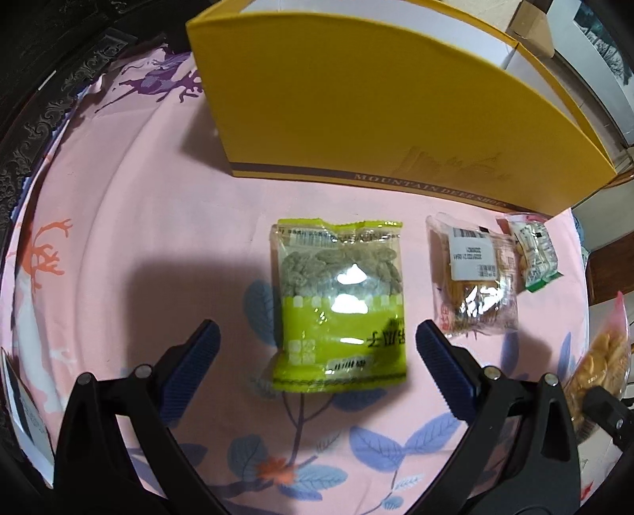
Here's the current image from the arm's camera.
**So how far away from us is the point at (516, 233) in this picture? [m]**
0.162 m

**From the camera, how far is the point at (290, 276)? [m]**
0.134 m

**How far into the scene is the point at (251, 157), counting from the camera? [m]**
0.149 m

**The point at (441, 264) is how far from the camera? [m]**
0.160 m

**what is distance between the point at (373, 247) and the point at (441, 264)
[m]**
0.059 m

**If I drew a straight line from the point at (251, 157) to the point at (290, 276), how long would it be? [m]**
0.083 m

**So how far away from us is the point at (457, 231) in this picture? [m]**
0.147 m

